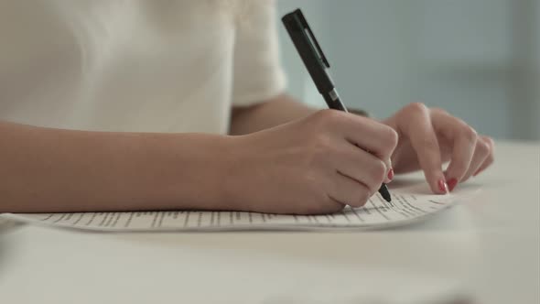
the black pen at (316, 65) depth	63 centimetres.
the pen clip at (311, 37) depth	64 centimetres.
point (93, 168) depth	60 centimetres.
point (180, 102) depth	89 centimetres.
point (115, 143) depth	61 centimetres.
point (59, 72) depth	74 centimetres.
